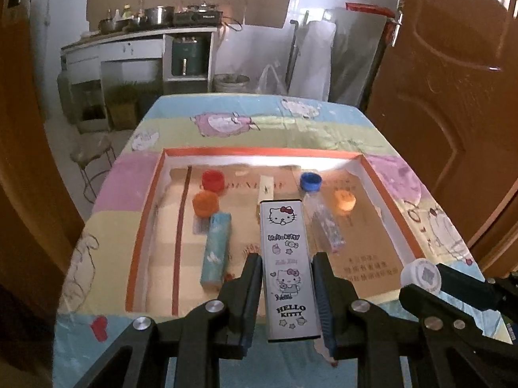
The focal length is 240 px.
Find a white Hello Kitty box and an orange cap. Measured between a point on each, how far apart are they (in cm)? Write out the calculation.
White Hello Kitty box: at (290, 300), depth ≈ 10.8 cm
Orange cap: at (206, 201), depth ≈ 25.8 cm
Difference in the image plane ≈ 10.1 cm
Depth difference = 25.8 - 10.8 = 15.0 cm
Distance = √(difference in the image plane² + depth difference²) = √(10.1² + 15.0²) = 18.1 cm
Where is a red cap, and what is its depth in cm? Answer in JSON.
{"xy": [213, 180], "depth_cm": 29.4}
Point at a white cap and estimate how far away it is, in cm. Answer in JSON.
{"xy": [422, 273], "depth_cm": 13.8}
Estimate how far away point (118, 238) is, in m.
0.22
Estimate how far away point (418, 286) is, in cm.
12.8
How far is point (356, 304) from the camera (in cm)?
7.9
